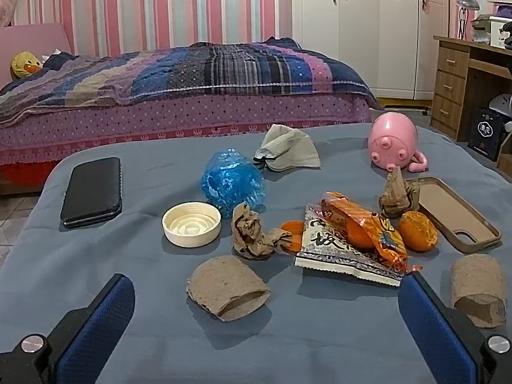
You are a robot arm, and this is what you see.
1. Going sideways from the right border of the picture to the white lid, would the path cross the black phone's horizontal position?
no
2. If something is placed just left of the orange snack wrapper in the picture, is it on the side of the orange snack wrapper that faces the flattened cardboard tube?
yes
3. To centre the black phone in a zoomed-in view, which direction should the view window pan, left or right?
left
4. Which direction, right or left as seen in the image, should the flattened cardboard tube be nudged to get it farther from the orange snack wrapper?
left
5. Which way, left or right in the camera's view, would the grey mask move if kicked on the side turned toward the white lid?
right
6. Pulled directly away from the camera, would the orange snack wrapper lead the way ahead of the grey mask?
no
